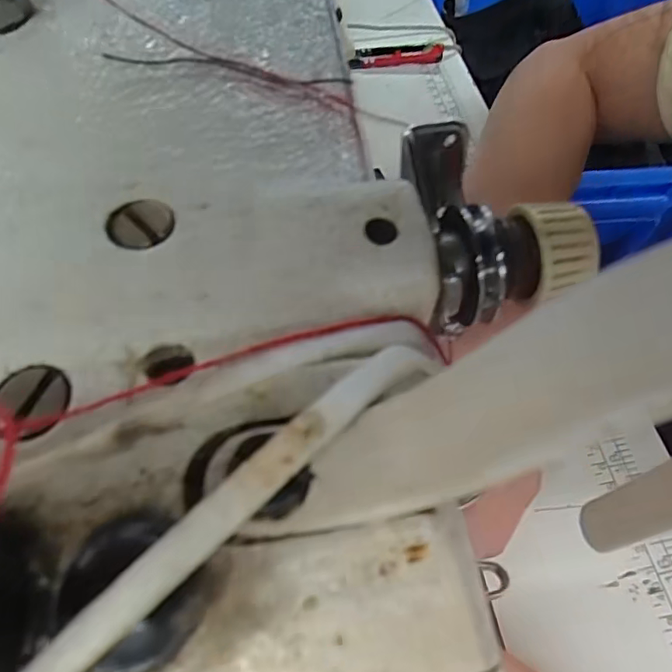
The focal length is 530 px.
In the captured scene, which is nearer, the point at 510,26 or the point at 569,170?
the point at 569,170

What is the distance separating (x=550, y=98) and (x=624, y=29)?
0.050 m

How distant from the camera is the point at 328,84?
1.353 feet

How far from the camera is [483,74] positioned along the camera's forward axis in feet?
2.342

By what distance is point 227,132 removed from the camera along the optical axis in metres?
0.433

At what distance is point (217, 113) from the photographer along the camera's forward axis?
1.349ft

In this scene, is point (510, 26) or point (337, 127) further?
point (510, 26)

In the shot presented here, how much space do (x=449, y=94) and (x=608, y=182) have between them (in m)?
0.164

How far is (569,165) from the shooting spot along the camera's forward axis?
1.048 ft

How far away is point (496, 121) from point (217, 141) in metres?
0.225

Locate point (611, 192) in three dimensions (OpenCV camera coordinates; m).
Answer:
(0.244, -0.128, 0.465)

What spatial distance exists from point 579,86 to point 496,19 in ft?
1.787

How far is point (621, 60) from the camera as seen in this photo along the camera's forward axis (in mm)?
301

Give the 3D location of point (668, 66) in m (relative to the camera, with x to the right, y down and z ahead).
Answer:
(0.174, -0.141, 0.273)

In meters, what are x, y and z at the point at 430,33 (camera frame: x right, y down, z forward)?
(0.081, -0.262, 0.450)

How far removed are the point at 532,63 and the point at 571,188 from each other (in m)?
0.090

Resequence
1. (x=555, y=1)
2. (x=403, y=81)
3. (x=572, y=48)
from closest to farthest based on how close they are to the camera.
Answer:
(x=572, y=48)
(x=403, y=81)
(x=555, y=1)

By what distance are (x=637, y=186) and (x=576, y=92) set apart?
18.6 centimetres

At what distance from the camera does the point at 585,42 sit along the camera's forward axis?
0.316 m

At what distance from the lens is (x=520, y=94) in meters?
0.338

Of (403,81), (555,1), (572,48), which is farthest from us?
(555,1)

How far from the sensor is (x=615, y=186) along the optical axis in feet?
1.513

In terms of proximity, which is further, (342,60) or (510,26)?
(510,26)
